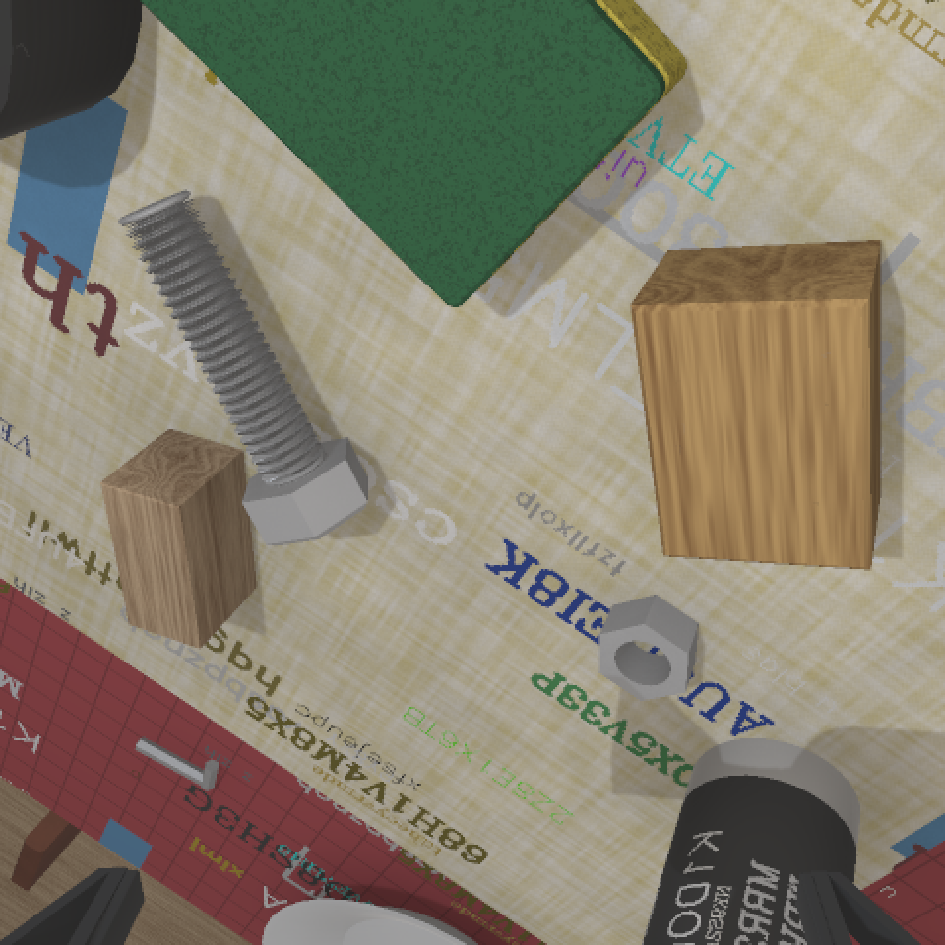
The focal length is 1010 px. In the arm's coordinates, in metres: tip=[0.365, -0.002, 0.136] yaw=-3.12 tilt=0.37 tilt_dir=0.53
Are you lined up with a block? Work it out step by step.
Block: at (764, 400)
Spot straight below the gripper: (680, 431)
Offset right in the picture ≈ 0.017 m
Offset up in the picture ≈ 0.011 m
Picture right, in the arm's axes = (cos(yaw), sin(yaw)) = (cos(-3.12), sin(-3.12)) = (-1.000, -0.022)
Picture up, in the arm's axes = (-sin(yaw), cos(yaw)) = (0.022, -1.000)
Move = offset right × picture right + offset up × picture up = 0.017 × (-1.000, -0.022) + 0.011 × (0.022, -1.000) = (-0.017, -0.011) m
Target = tip + move = (0.365, -0.002) + (-0.017, -0.011) = (0.348, -0.013) m
Length of the move = √((-0.017)² + (-0.011)²) = 0.02025 m
Lined up (within 0.02 m)? 0.02025 ≥ 0.02, so no
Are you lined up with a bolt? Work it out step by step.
Bolt: at (249, 382)
Spot straight below the gripper: (680, 431)
Offset right in the picture ≈ -0.118 m
Offset up in the picture ≈ -0.017 m, after correcting for the viewing angle (in raw pixels, the point is above the landing spot)
Picture right, in the arm's axes = (cos(yaw), sin(yaw)) = (cos(-3.12), sin(-3.12)) = (-1.000, -0.022)
Picture up, in the arm's axes = (-sin(yaw), cos(yaw)) = (0.022, -1.000)
Move = offset right × picture right + offset up × picture up = -0.118 × (-1.000, -0.022) + (-0.017) × (0.022, -1.000) = (0.118, 0.020) m
Target = tip + move = (0.365, -0.002) + (0.118, 0.020) = (0.483, 0.018) m
Length of the move = √(0.118² + 0.020²) = 0.120 m
Lined up (within 0.02 m)? 0.120 ≥ 0.02, so no
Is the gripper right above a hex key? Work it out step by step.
Hex key: at (180, 764)
Spot straight below the gripper: (680, 431)
Offset right in the picture ≈ -0.201 m
Offset up in the picture ≈ -0.219 m
Picture right, in the arm's axes = (cos(yaw), sin(yaw)) = (cos(-3.12), sin(-3.12)) = (-1.000, -0.022)
Picture up, in the arm's axes = (-sin(yaw), cos(yaw)) = (0.022, -1.000)
Move = offset right × picture right + offset up × picture up = -0.201 × (-1.000, -0.022) + (-0.219) × (0.022, -1.000) = (0.196, 0.223) m
Target = tip + move = (0.365, -0.002) + (0.196, 0.223) = (0.561, 0.221) m
Length of the move = √(0.196² + 0.223²) = 0.297 m
Lined up (within 0.02 m)? 0.297 ≥ 0.02, so no
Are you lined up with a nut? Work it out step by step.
Nut: at (640, 662)
Spot straight below the gripper: (680, 431)
Offset right in the picture ≈ -0.011 m
Offset up in the picture ≈ -0.099 m
Picture right, in the arm's axes = (cos(yaw), sin(yaw)) = (cos(-3.12), sin(-3.12)) = (-1.000, -0.022)
Picture up, in the arm's axes = (-sin(yaw), cos(yaw)) = (0.022, -1.000)
Move = offset right × picture right + offset up × picture up = -0.011 × (-1.000, -0.022) + (-0.099) × (0.022, -1.000) = (0.009, 0.099) m
Target = tip + move = (0.365, -0.002) + (0.009, 0.099) = (0.374, 0.097) m
Length of the move = √(0.009² + 0.099²) = 0.099 m
Lined up (within 0.02 m)? 0.099 ≥ 0.02, so no
